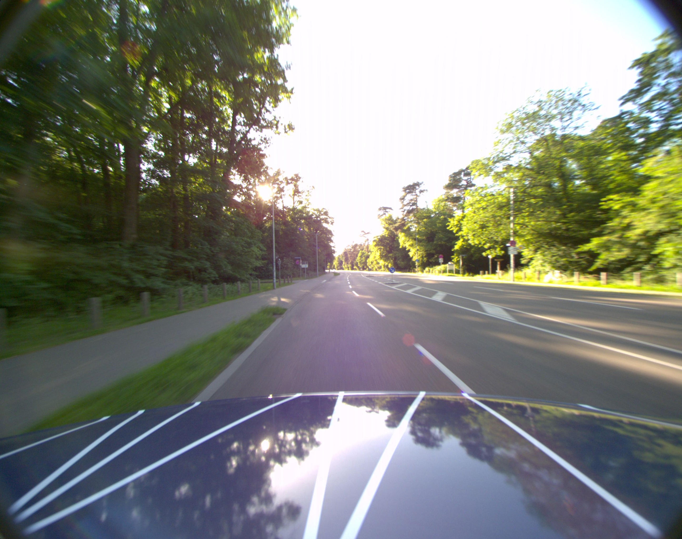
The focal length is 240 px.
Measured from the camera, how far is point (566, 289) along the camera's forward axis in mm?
15813

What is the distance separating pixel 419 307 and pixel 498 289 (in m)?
9.02

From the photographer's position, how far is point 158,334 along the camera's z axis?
6431 mm

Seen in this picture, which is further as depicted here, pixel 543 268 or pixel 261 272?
pixel 261 272

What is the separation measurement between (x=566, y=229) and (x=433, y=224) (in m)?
28.7

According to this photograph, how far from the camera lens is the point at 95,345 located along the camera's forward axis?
18.2ft

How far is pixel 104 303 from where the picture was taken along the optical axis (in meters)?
8.07

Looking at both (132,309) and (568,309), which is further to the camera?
(132,309)

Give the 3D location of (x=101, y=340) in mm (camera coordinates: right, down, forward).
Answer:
(-6055, 1709, 6010)

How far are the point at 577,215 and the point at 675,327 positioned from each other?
2087cm

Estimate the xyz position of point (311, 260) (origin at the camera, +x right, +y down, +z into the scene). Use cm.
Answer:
(-633, -244, 4977)

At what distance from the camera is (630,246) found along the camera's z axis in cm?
1311

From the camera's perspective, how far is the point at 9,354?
480 cm

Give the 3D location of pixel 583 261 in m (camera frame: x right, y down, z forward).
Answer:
(20.52, -0.91, 20.37)

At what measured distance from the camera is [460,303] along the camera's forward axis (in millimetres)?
10366

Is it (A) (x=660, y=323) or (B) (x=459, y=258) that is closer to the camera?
(A) (x=660, y=323)

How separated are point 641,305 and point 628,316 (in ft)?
9.69

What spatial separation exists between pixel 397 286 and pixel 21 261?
20132mm

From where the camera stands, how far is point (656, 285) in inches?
526

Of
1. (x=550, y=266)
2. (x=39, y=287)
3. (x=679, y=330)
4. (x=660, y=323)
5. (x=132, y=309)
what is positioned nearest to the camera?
(x=679, y=330)

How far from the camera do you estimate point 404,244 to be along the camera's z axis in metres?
56.5

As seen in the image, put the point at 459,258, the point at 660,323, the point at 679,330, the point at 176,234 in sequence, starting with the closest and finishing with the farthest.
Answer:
the point at 679,330 < the point at 660,323 < the point at 176,234 < the point at 459,258

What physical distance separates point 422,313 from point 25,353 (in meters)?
10.1
